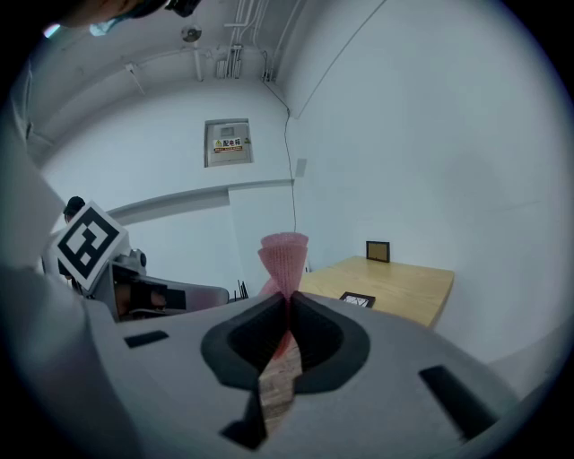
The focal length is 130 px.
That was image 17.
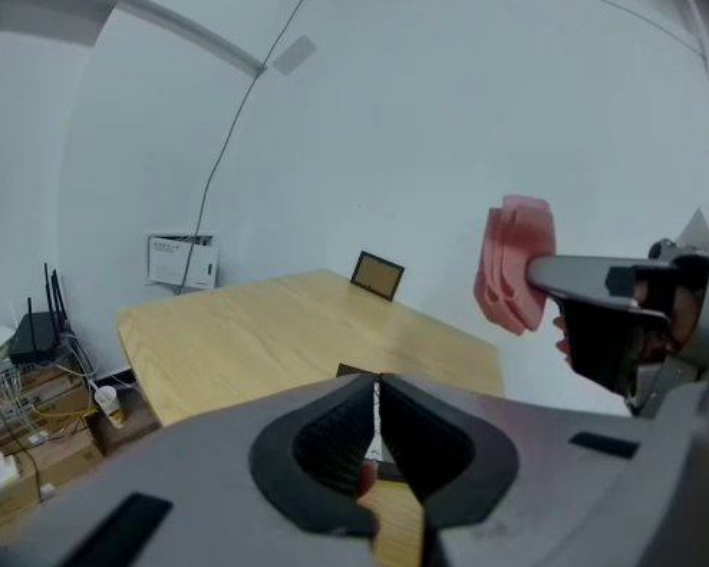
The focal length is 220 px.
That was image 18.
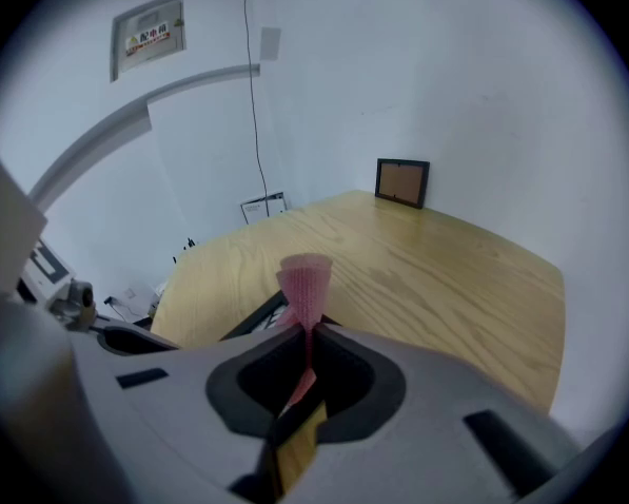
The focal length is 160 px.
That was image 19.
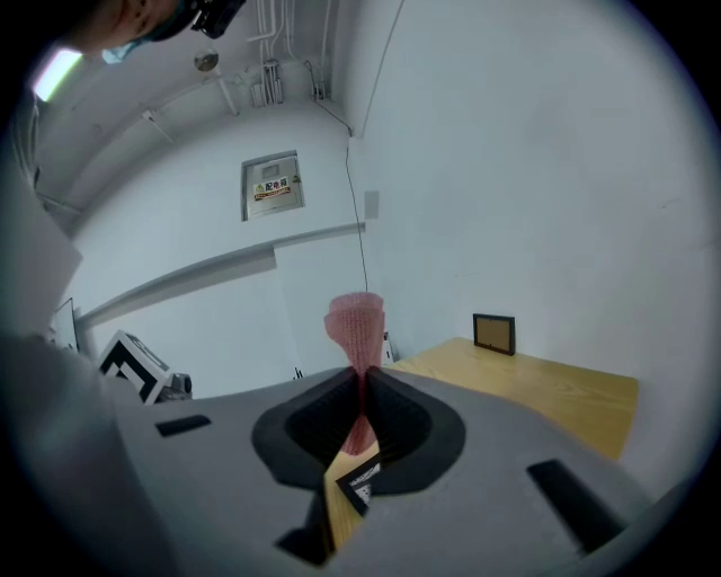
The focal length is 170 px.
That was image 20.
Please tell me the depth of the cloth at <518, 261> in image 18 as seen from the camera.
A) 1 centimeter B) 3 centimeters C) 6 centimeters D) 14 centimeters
D) 14 centimeters
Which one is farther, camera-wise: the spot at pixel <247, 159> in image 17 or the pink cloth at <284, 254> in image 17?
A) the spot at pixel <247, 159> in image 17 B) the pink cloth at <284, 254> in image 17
A) the spot at pixel <247, 159> in image 17
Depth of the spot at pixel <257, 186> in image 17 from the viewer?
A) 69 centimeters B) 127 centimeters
B) 127 centimeters
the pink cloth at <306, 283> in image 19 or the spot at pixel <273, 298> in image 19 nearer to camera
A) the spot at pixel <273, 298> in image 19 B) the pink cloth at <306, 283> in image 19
B) the pink cloth at <306, 283> in image 19
